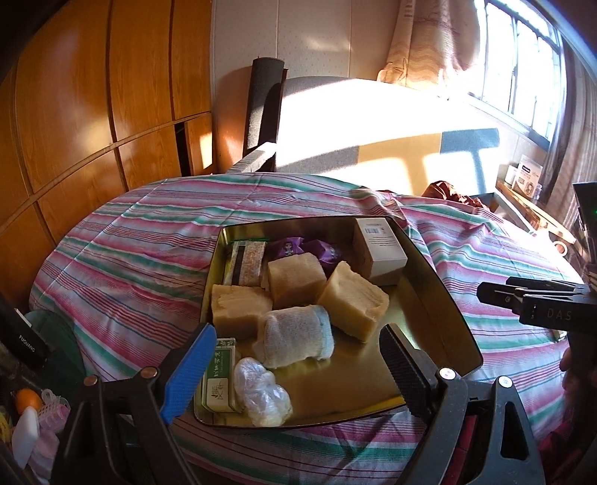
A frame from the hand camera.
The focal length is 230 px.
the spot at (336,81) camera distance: 80.1 cm.
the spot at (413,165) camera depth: 87.8 cm.
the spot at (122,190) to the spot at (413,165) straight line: 124.2 cm.
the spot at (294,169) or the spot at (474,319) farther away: The spot at (294,169).
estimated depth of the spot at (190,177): 59.9 cm.
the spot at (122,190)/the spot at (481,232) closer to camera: The spot at (481,232).
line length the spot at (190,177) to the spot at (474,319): 75.3 cm.
